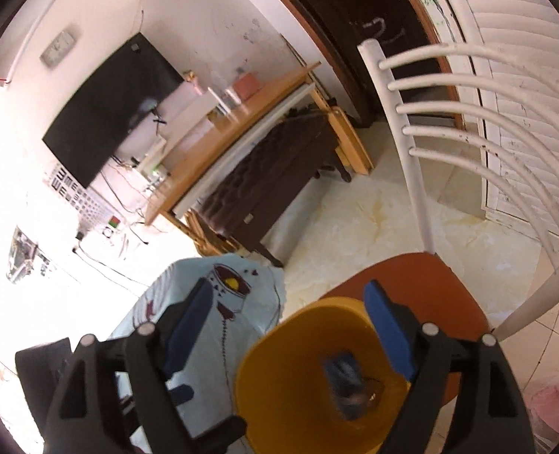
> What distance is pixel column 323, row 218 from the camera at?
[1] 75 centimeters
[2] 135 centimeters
2
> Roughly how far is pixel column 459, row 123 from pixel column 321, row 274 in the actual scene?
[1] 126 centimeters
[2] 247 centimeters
1
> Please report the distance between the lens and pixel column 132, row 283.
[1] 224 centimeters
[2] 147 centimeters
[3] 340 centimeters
2
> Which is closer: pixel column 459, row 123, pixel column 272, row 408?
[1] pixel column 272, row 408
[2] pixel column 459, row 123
1
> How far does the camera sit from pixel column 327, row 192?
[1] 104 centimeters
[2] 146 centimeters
2
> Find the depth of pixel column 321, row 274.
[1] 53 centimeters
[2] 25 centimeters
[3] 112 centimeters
3
